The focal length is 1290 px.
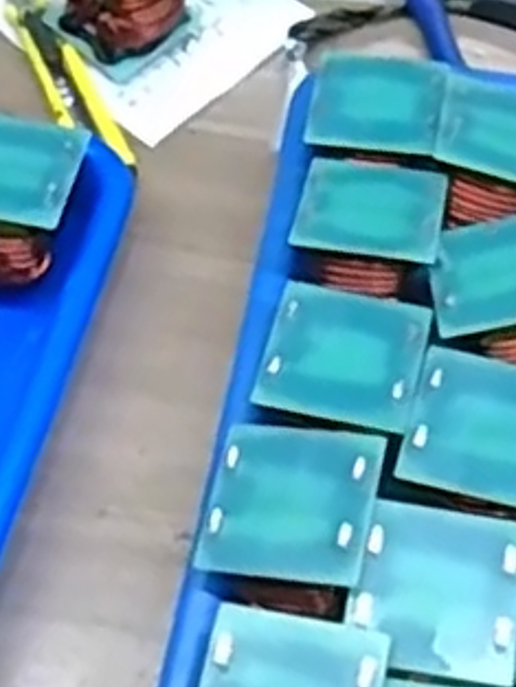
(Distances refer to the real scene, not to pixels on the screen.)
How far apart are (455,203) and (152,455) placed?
0.133 metres

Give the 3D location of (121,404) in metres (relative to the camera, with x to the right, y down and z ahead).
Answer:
(-0.045, 0.020, 0.447)

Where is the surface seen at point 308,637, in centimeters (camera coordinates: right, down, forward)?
(1.4, 7.7, 34.8)

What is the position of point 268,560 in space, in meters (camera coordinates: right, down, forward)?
(0.004, 0.060, 0.365)

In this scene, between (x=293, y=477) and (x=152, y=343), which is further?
(x=152, y=343)

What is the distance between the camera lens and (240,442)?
384 mm

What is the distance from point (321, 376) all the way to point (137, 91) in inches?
6.98

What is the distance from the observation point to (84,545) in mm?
418

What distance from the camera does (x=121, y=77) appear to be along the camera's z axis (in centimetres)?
51.6

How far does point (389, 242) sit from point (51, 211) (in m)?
0.111

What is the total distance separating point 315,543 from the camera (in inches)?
14.23

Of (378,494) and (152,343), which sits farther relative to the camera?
(152,343)

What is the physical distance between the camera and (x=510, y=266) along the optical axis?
405 mm

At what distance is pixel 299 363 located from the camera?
394 millimetres

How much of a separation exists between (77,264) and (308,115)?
0.094m

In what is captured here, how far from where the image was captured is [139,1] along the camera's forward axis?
19.16 inches

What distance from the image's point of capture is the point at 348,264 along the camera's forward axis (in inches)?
16.69

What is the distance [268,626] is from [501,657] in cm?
6.2

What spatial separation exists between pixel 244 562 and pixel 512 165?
16.1cm

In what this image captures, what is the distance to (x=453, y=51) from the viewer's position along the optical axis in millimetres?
511

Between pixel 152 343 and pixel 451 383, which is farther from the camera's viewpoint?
pixel 152 343
